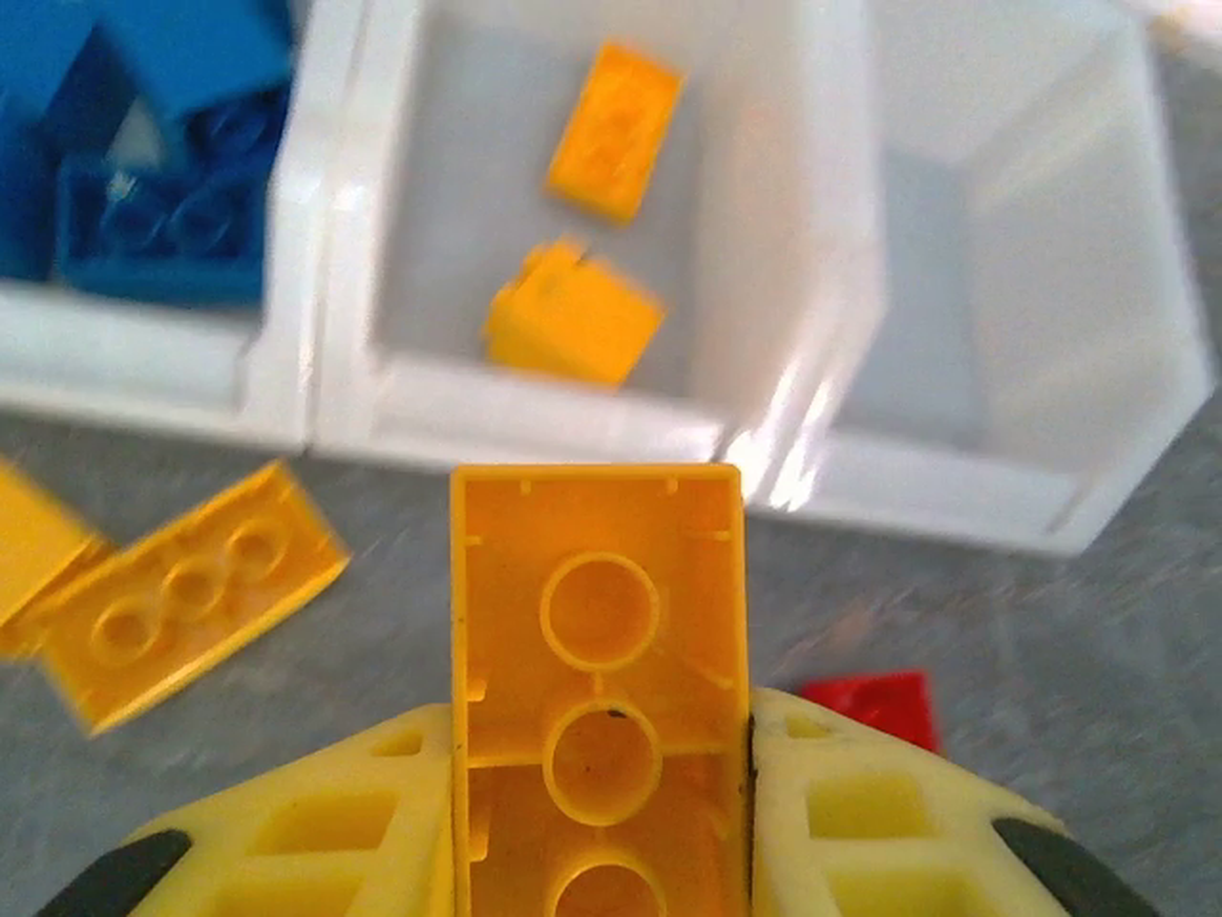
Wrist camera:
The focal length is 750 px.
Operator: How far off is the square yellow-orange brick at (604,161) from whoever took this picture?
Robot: The camera is 10.0in from the square yellow-orange brick at (604,161).
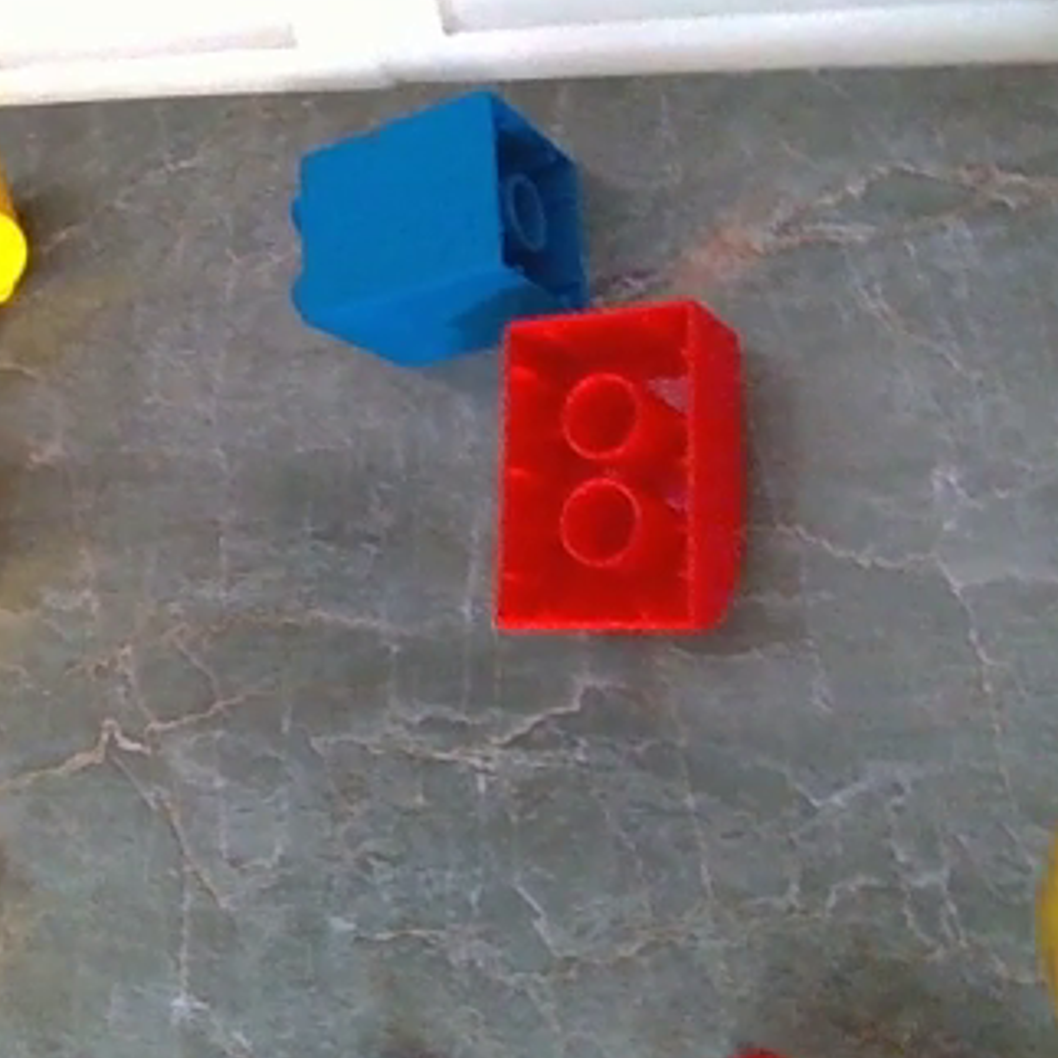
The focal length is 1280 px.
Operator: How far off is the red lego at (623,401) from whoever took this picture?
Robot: The camera is 7.6in from the red lego at (623,401).
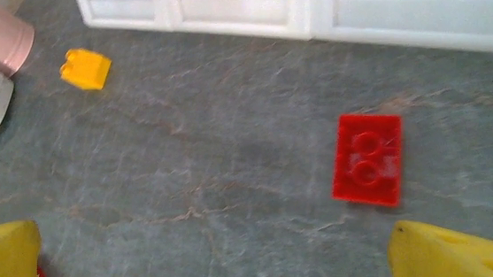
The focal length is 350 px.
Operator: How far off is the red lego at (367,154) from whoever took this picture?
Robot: The camera is 7.3in from the red lego at (367,154).
